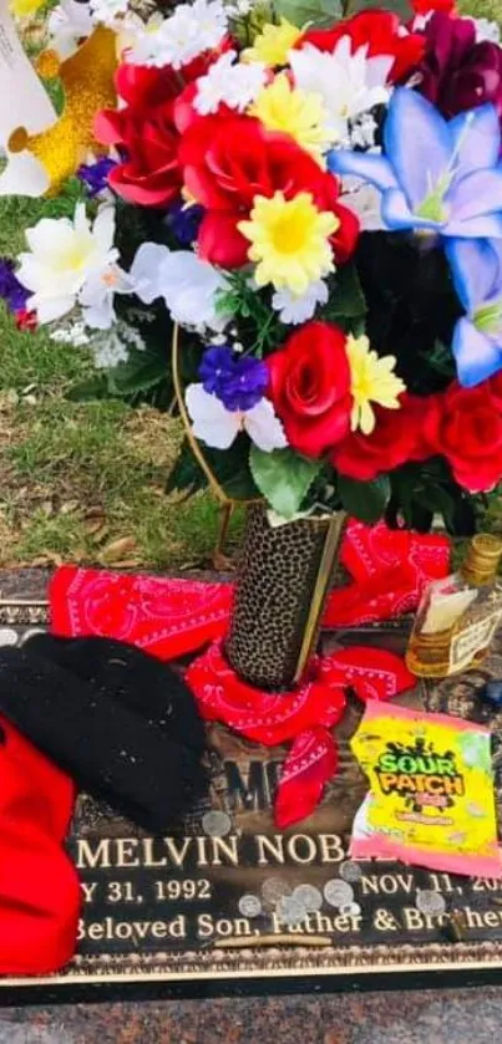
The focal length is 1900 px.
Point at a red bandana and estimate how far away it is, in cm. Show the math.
Position in the image: (222, 688)
Opposite edges: (54, 632), (401, 662)
Size in the image = sqrt((401 - 54)^2 + (662 - 632)^2) = 348 px
Actual size ≈ 39.1 cm
Distance from the camera = focal length * actual size / size in the image = 1900 * 39.1 / 348 = 213.5 cm
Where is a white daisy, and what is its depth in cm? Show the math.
Position in the image: (65, 259)
Opposite edges: (29, 307), (105, 207)
Size in the image = sqrt((105 - 29)^2 + (307 - 207)^2) = 126 px
Actual size ≈ 11.0 cm
Distance from the camera = focal length * actual size / size in the image = 1900 * 11.0 / 126 = 165.9 cm
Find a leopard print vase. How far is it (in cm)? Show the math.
Position in the image: (280, 596)
Opposite edges: (258, 687), (299, 519)
Size in the image = sqrt((299 - 258)^2 + (687 - 519)^2) = 173 px
Actual size ≈ 17.7 cm
Distance from the camera = focal length * actual size / size in the image = 1900 * 17.7 / 173 = 194.4 cm
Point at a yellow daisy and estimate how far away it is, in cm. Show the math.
Position in the image: (289, 242)
Opposite edges: (277, 192), (303, 293)
Size in the image = sqrt((303 - 277)^2 + (293 - 192)^2) = 104 px
Actual size ≈ 8.4 cm
Distance from the camera = focal length * actual size / size in the image = 1900 * 8.4 / 104 = 153.5 cm
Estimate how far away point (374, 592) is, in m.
2.208
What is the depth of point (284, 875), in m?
1.904
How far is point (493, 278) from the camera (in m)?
1.603
